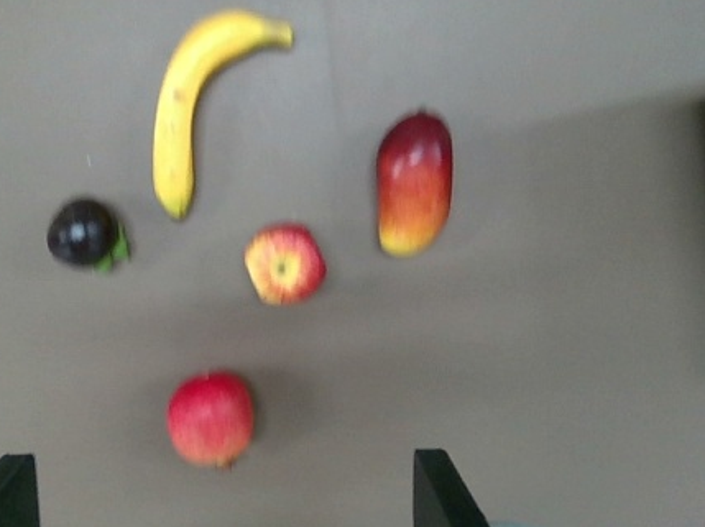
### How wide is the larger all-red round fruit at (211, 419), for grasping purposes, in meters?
It measures about 0.075m.

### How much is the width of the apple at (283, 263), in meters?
0.060m

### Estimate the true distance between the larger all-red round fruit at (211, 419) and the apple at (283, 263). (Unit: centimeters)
They're about 14.8cm apart.

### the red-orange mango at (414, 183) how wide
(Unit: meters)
Maybe 0.062m.

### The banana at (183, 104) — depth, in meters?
The depth is 0.530m.

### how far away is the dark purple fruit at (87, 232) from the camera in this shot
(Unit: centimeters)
Maybe 53.0cm.

